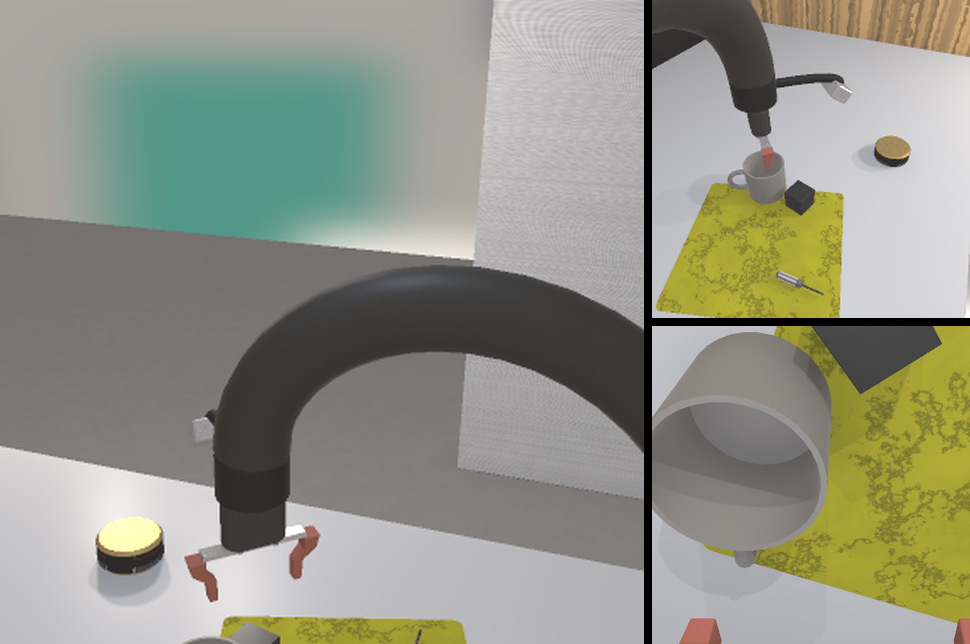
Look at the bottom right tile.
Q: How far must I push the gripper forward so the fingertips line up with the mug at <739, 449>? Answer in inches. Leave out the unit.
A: 6.0
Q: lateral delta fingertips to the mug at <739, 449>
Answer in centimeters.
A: 6.5 to the left
